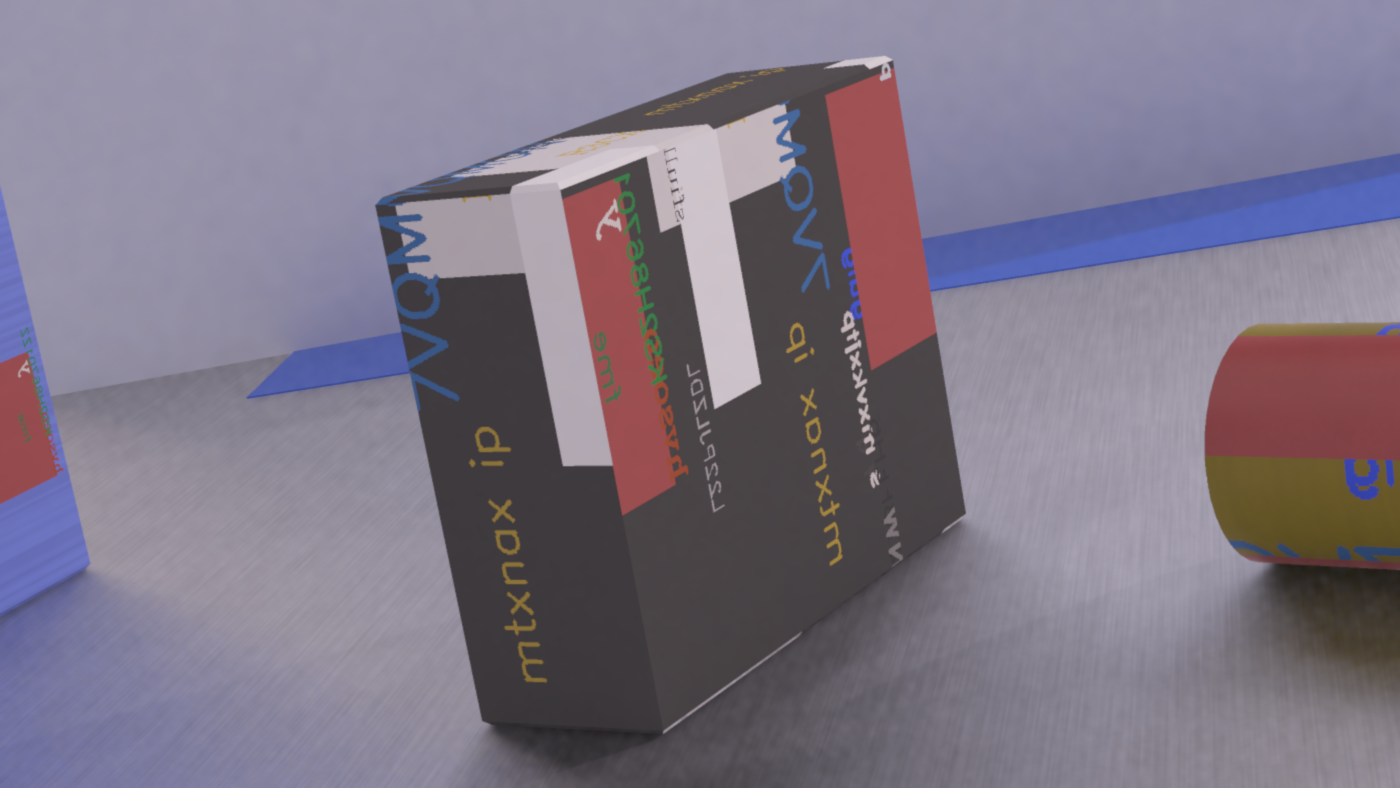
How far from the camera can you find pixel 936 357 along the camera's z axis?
41.1 centimetres

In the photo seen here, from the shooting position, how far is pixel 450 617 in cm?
41.5

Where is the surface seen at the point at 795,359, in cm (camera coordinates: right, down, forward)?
(1.3, -0.5, 37.6)

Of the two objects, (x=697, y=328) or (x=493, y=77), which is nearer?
(x=697, y=328)

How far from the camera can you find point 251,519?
0.499 metres

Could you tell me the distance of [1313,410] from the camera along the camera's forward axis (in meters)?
0.348

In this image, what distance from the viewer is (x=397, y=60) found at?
0.642m

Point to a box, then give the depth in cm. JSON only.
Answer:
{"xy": [674, 388], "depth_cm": 35.0}

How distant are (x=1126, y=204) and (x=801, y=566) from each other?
29.7 centimetres

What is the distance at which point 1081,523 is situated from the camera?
405mm

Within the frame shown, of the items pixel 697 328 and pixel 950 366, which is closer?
pixel 697 328

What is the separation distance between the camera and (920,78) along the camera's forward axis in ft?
2.116

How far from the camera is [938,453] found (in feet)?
1.347

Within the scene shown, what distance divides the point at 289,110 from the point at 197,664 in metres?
0.255

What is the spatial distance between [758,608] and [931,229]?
11.78 inches

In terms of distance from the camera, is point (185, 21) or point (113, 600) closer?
point (113, 600)

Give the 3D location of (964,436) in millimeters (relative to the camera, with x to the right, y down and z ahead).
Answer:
(46, 7, 466)
